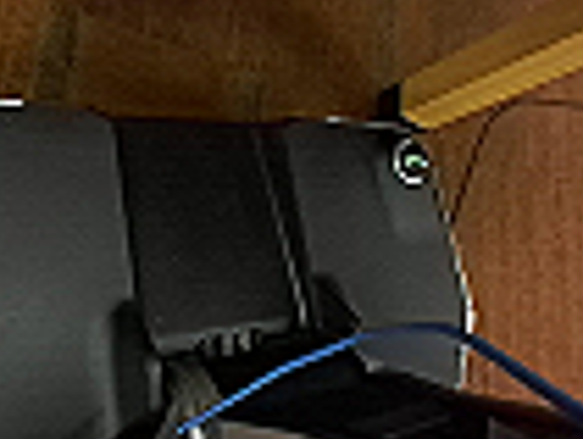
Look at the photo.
The z-distance from the camera to point (258,125) is 59.7 cm.
Point (541,152) lies at roughly 136.4 cm from the camera.
Point (24,30) has a depth from the camera of 67.6 cm.
Taking depth into account, point (541,152) and point (413,158) are 87.4 cm apart.
The real-world distance between point (563,108) and point (24,30) is approximately 137.4 cm.
As far as I can tell, point (563,108) is 146.6 cm from the camera.
